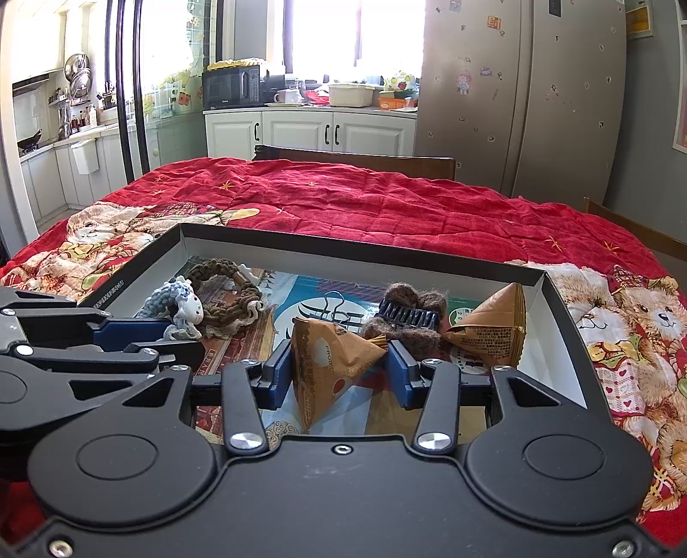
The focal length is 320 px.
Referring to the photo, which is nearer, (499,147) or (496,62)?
(496,62)

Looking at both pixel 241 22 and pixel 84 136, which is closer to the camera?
pixel 241 22

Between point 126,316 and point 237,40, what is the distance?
8.033ft

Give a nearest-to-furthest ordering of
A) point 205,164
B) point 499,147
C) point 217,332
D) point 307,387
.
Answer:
1. point 307,387
2. point 217,332
3. point 205,164
4. point 499,147

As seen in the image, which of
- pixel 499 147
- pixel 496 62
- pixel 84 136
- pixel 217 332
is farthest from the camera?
pixel 84 136

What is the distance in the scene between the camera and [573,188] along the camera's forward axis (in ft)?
3.552

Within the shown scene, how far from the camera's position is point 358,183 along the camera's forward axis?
1.538ft

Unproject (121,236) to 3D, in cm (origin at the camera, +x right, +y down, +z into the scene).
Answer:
(-27.5, -4.2, 32.9)

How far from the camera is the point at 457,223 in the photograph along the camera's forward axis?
37.5cm

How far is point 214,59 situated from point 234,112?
0.636m

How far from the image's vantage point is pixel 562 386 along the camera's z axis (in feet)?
0.505

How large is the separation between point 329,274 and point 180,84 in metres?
2.177

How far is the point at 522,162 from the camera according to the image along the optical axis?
111.9cm

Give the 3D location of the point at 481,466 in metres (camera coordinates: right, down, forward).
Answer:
(0.025, 0.035, 0.045)

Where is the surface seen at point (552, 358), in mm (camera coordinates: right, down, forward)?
(142, 59, 175)

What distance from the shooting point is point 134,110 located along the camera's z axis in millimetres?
1375

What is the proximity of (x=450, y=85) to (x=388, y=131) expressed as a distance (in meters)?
0.541

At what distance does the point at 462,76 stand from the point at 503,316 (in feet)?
4.035

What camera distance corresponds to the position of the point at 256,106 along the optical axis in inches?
67.20

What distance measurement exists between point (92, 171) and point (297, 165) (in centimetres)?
267.9

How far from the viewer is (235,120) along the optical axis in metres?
1.768

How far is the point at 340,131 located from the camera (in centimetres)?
164.5

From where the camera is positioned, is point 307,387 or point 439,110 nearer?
point 307,387
